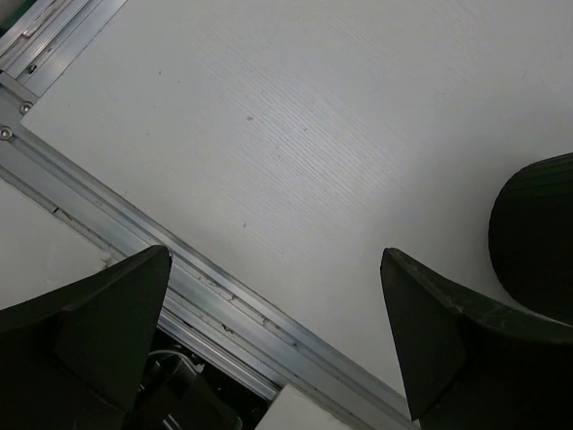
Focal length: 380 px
Query: Which object has the greater depth, the surface at [225, 426] or the surface at [501, 146]?
Options: the surface at [225, 426] | the surface at [501, 146]
Result: the surface at [501, 146]
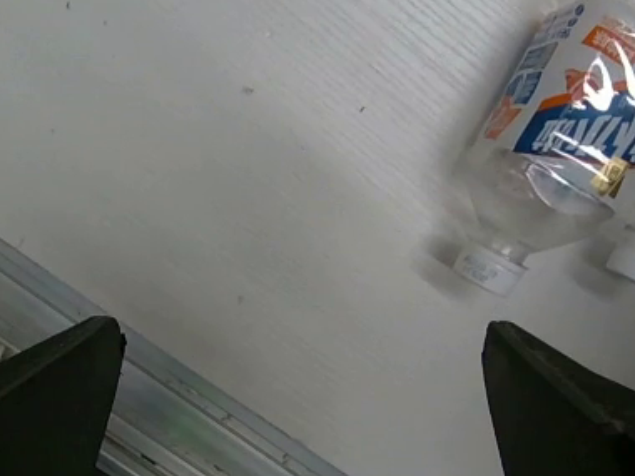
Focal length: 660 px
Query: Which object has the greater depth, the surface at [460, 438] or the surface at [20, 438]?
Options: the surface at [460, 438] | the surface at [20, 438]
Result: the surface at [460, 438]
